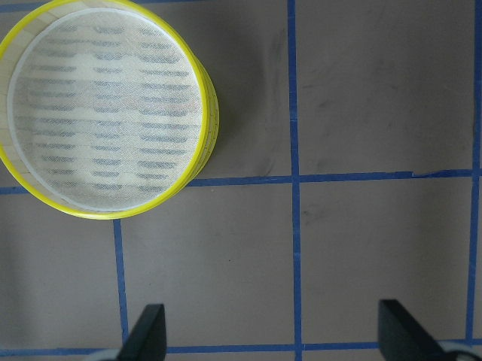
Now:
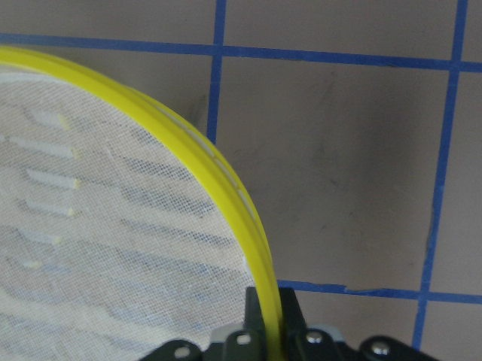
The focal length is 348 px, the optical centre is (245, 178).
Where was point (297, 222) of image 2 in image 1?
[368, 123]
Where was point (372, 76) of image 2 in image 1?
out of view
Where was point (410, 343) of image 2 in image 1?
[469, 212]
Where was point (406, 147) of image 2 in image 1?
[448, 52]
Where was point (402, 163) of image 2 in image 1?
[446, 65]
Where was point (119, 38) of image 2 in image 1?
out of view
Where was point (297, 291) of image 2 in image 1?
[374, 180]
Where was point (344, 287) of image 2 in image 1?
[411, 173]
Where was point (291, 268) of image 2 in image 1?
[366, 162]
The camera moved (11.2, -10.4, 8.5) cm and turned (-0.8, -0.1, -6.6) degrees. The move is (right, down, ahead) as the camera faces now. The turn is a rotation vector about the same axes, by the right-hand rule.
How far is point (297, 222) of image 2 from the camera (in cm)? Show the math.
In image 1: (368, 123)
Lens distortion: small
With the camera's turn undone = (368, 123) rotated by (0.8, 0.1, 6.6) degrees = (375, 133)
Shift in y = 133 - 222 = -89 px
Pixels from centre = 133 - 178 = -45 px
Depth = (focal length * move down - pixels from centre * move ahead) / shift = (348 * (-10.4) - (-45) * 8.5) / (-89) = (-3619.2 - (-382.5)) / (-89) = -3236.7 / (-89) = 36.4 cm
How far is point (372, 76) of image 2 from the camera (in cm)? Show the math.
In image 1: out of view, so can't triangulate
Estimated depth ~ 34.5 cm
